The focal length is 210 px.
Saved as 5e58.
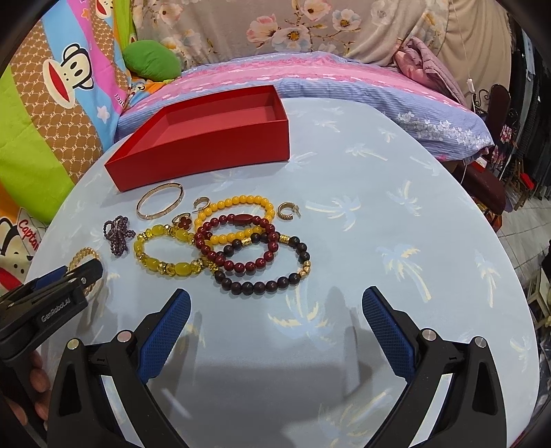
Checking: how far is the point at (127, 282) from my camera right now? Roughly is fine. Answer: Approx. 15 cm
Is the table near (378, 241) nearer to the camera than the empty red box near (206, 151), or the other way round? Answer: The table
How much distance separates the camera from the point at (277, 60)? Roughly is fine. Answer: Approx. 82 cm
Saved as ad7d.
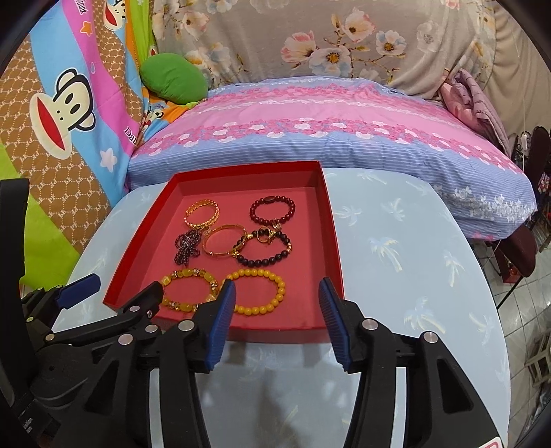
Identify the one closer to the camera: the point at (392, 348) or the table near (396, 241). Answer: The point at (392, 348)
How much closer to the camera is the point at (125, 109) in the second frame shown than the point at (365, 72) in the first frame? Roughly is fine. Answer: 24 cm
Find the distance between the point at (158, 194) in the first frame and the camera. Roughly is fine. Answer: Approx. 22 cm
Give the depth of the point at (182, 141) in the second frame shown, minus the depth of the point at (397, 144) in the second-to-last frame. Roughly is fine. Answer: 20 cm
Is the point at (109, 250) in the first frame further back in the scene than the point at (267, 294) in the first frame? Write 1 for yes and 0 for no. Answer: 1
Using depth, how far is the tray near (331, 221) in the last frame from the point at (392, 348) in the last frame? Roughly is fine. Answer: Approx. 17 cm
